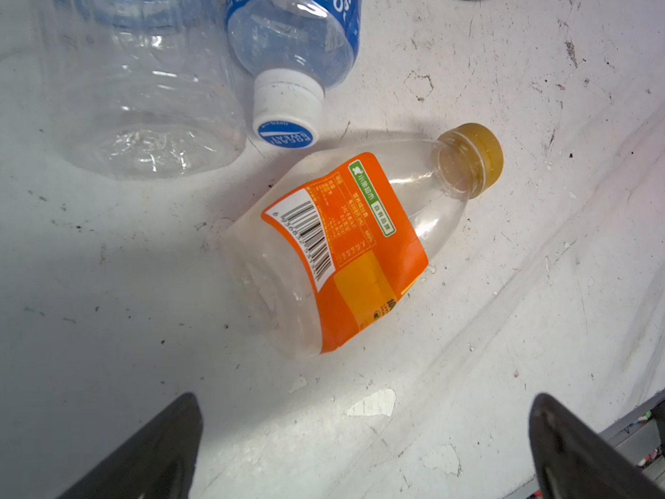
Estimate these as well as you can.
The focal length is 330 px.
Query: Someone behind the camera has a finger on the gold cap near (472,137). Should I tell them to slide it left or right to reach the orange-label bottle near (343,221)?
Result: left
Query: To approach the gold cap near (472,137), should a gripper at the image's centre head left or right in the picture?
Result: right
